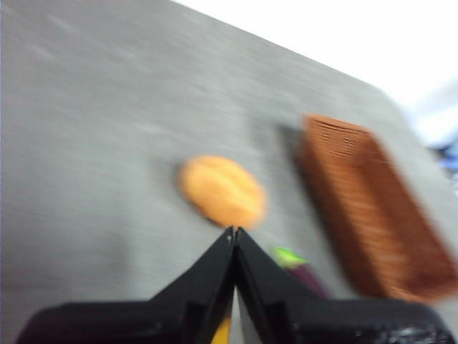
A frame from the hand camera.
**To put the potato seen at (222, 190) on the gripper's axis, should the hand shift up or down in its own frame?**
Move the gripper down.

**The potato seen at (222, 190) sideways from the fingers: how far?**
1.1 centimetres to the left or so.

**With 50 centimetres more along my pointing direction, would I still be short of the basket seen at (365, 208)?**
no

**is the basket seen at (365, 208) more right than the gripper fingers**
yes

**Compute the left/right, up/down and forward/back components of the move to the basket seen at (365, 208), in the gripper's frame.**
Move the gripper 20.6 centimetres to the right, 16.1 centimetres down and 34.7 centimetres forward.

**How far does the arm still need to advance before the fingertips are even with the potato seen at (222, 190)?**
Close to 17.6 centimetres.

